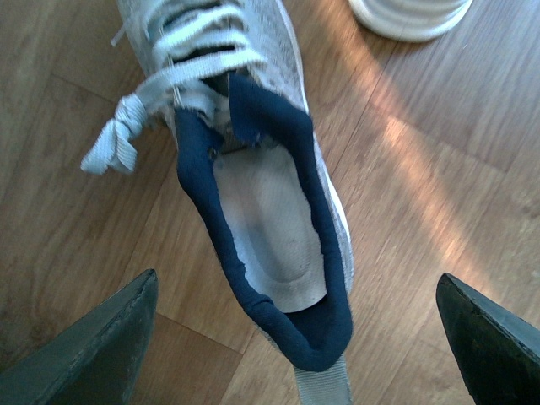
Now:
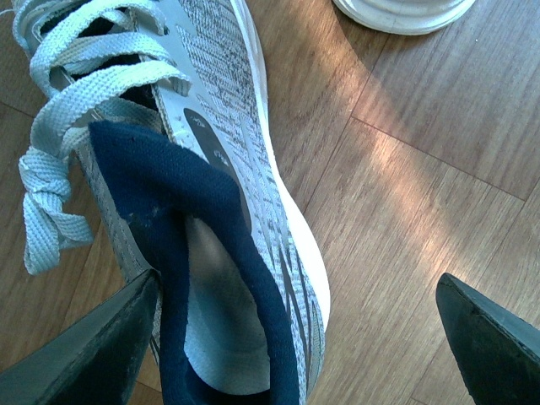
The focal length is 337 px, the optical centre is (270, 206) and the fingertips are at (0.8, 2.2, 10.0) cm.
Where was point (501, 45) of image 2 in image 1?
[484, 51]
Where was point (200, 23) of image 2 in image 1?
[265, 24]
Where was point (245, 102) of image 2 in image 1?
[294, 83]
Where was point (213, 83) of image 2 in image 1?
[277, 66]
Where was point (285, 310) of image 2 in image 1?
[333, 221]
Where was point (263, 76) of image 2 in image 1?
[301, 69]
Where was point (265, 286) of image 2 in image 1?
[321, 198]
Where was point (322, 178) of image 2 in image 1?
[345, 153]
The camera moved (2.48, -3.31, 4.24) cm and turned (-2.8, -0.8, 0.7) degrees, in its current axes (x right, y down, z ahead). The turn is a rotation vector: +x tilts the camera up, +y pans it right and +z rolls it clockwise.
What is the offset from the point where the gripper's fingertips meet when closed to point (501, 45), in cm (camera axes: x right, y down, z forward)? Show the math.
Match in image 1: (484, 51)
Lens distortion: small, but there's too little parallax to triangulate reliably
Estimated depth: about 17.1 cm
Right of the camera: about 11.9 cm
Down from the camera: about -8.2 cm
From the fingertips = (right, down, depth) - fingertips = (11.9, -8.2, 17.1) - (0.8, 2.2, 10.0) = (11.1, -10.4, 7.1) cm
Between the fingers? no
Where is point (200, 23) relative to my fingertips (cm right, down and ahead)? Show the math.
Match in image 1: (265, 24)
Lens distortion: small
Corrected for the turn = (265, 24) rotated by (2.8, 0.8, -0.7) degrees = (267, 2)
Shift in x = 267 - 200 = 67 px
Pixels from centre = 267 - 270 = -3 px
Depth = (focal length * move right - pixels from centre * move ahead) / shift = (337 * 2.48 - (-3) * 4.24) / 67 = (835.76 - (-12.72)) / 67 = 848.48 / 67 = 12.7 cm
Right of the camera = (x - centre x) * depth / focal length = (200 - 270) * 12.7 / 337 = -2.6 cm
Down from the camera = (y - centre y) * depth / focal length = (23 - 206) * 12.7 / 337 = -6.9 cm
From the fingertips = (right, down, depth) - fingertips = (-2.6, -6.9, 12.7) - (0.8, 2.2, 10.0) = (-3.4, -9.1, 2.7) cm
Between the fingers? no
